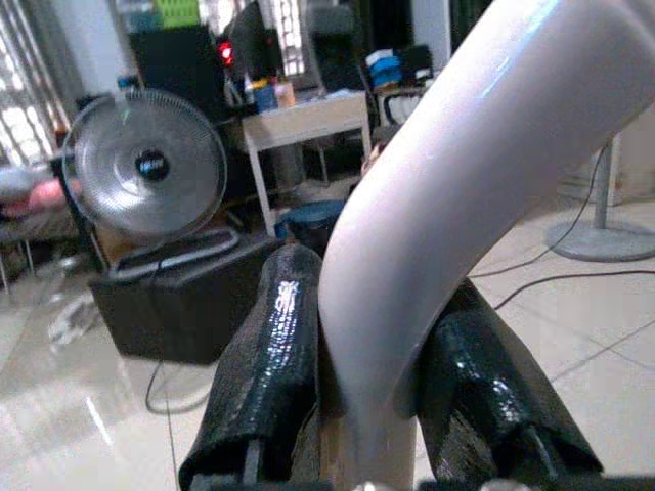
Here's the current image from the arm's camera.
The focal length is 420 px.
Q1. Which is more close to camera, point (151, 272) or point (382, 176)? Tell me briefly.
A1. Should be point (382, 176).

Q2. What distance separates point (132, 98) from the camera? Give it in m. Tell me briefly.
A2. 1.072 m or so.

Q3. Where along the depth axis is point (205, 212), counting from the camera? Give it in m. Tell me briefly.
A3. Close to 1.176 m.

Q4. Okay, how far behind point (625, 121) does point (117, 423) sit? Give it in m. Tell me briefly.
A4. Close to 0.923 m.

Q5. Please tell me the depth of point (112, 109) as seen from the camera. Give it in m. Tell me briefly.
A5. Depth: 1.048 m.

